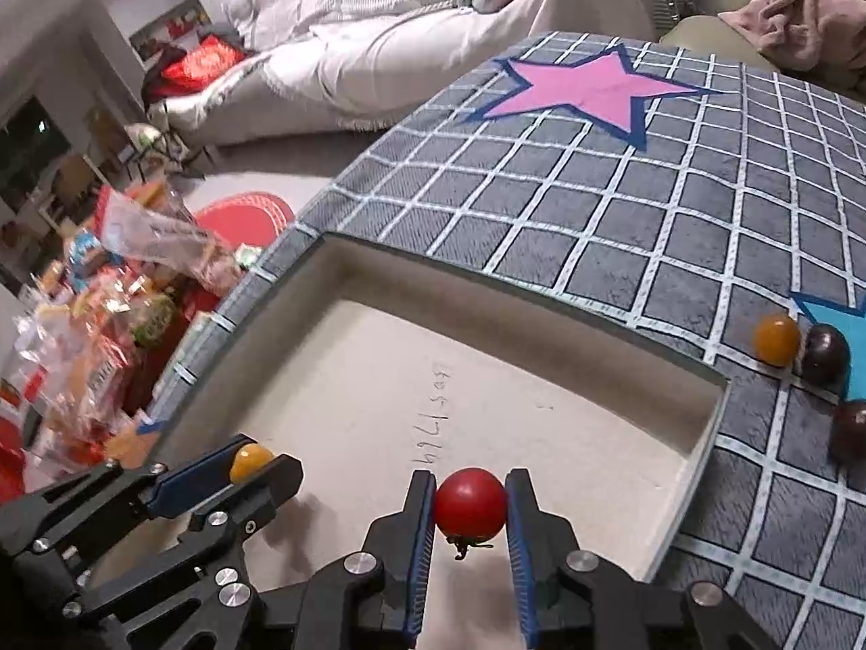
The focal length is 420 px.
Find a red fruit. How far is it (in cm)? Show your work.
Pixel: (471, 504)
Endpoints: (450, 475), (490, 539)
Apparent size = √((490 - 450)² + (539 - 475)²) = 75 px
Real size ≈ 2.0 cm
Distance = focal length · real size / apparent size = 420 · 2.0 / 75 = 11.2 cm
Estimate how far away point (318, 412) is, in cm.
19.2
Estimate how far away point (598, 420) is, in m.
0.158
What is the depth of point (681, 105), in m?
0.259
